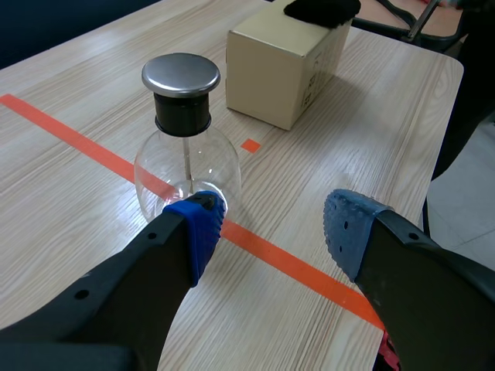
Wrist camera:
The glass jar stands 0.15 m high.
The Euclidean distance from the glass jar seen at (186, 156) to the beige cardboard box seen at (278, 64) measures 0.18 m.
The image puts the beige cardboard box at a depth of 0.34 m.
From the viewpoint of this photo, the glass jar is 0.23 m away.
